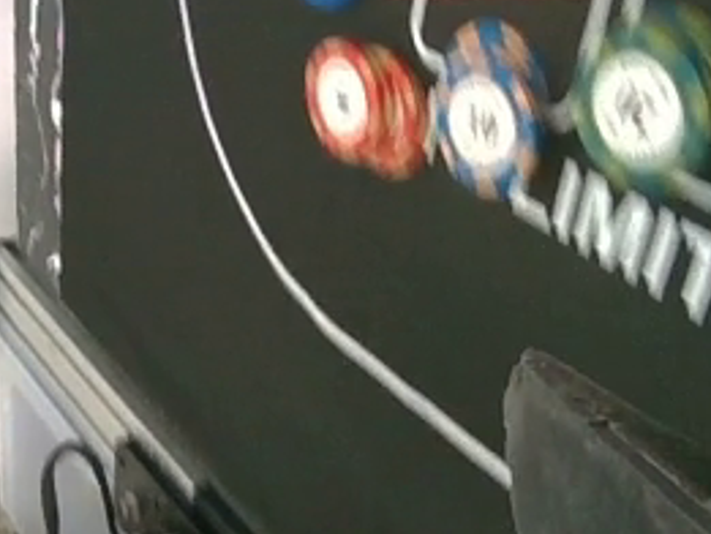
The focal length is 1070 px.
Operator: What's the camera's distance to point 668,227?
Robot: 301 millimeters
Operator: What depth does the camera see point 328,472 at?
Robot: 465 millimeters
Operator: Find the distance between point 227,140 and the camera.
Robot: 464 millimeters
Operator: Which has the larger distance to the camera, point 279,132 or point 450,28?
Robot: point 279,132
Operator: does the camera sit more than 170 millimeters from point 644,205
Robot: yes
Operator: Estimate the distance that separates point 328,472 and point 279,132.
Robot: 148 millimeters
